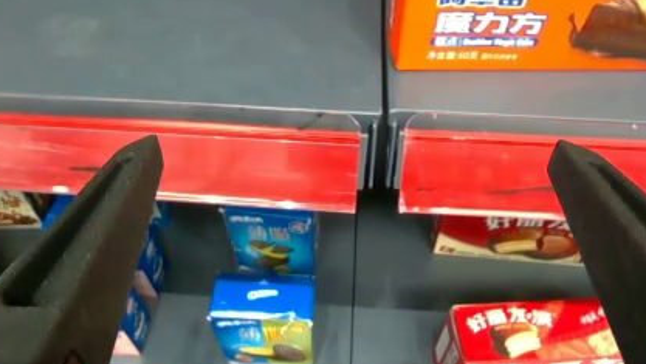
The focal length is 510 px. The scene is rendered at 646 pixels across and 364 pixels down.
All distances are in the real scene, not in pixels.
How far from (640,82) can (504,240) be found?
40.8 cm

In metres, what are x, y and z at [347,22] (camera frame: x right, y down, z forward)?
(0.013, -0.087, 0.274)

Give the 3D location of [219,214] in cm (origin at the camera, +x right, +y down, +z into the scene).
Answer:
(-13.9, 4.3, 67.8)

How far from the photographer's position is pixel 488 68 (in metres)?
0.24

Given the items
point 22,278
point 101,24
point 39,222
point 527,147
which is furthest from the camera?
point 39,222

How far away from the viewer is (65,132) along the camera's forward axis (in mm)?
236

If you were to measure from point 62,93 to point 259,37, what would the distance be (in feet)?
0.33

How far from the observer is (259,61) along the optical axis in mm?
256

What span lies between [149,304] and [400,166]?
460 mm

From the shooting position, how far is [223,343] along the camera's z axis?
0.52 metres

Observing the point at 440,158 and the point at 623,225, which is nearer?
the point at 623,225

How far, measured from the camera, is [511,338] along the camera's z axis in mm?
478

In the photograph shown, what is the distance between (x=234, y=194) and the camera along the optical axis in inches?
9.80

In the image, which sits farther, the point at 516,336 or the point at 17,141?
the point at 516,336

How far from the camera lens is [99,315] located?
88 millimetres

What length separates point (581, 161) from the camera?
11.3cm

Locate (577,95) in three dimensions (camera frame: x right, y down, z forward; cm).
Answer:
(11.8, -4.0, 23.4)

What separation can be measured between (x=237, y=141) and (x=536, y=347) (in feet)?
1.24

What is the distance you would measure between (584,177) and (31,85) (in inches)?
9.76

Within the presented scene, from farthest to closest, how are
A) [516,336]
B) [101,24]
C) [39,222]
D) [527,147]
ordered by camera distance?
1. [39,222]
2. [516,336]
3. [101,24]
4. [527,147]

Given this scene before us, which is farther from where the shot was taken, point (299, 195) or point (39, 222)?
point (39, 222)

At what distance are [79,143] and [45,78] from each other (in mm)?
42

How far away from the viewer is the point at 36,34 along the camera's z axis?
274 millimetres
